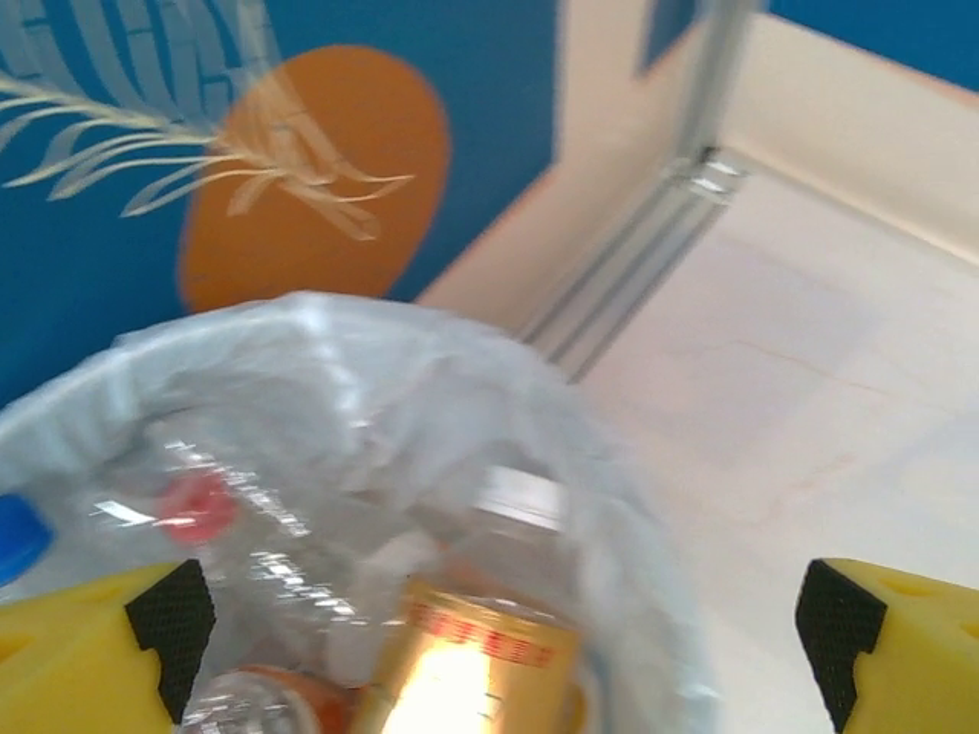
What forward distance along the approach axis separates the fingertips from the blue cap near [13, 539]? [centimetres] 7.9
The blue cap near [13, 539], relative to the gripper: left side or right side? left
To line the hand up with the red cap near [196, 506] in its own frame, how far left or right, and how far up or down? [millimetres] left by 128, down by 92
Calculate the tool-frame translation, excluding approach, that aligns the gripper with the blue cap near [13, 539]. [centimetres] left by 15.6, down by 6.2
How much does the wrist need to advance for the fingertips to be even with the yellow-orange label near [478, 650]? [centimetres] 5.9
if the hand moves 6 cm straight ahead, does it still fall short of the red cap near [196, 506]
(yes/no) Yes.
